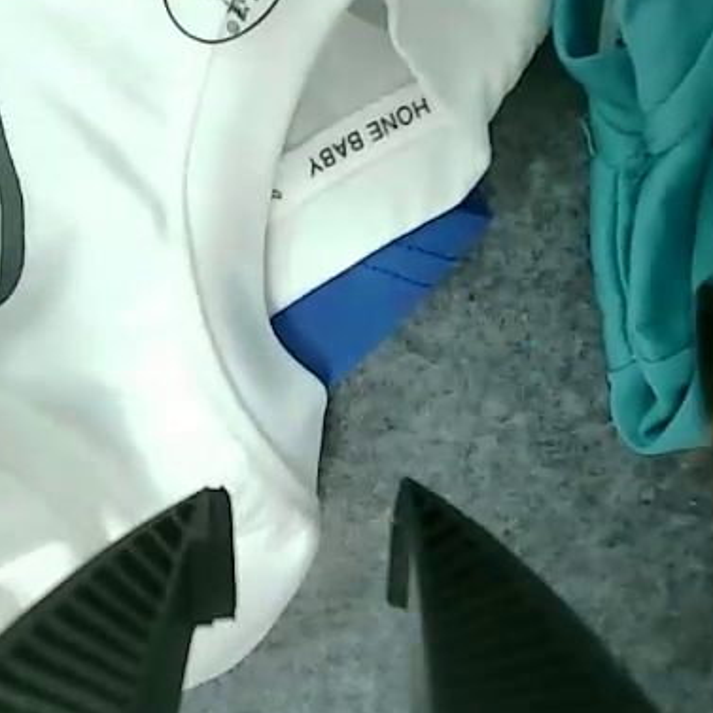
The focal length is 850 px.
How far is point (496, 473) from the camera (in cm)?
20.9
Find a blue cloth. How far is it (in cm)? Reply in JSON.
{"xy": [345, 318], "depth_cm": 18.0}
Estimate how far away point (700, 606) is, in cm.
22.4
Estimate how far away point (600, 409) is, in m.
0.203
